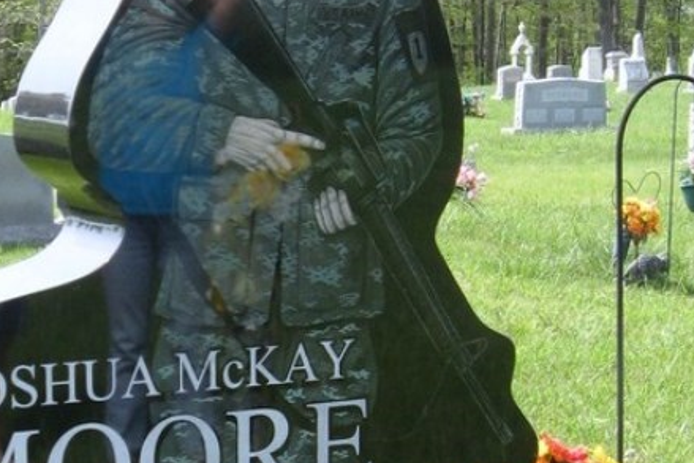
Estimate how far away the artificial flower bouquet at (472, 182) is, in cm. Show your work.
Edges: (472, 156), (458, 199)
Physical span ≈ 33.5 cm
Span in the image = √((472 - 458)² + (199 - 156)²) = 45 px
Focal length ≈ 1680 px
Depth = focal length × physical span / span in the image = 1680 × 33.5 / 45 = 1250.7 cm
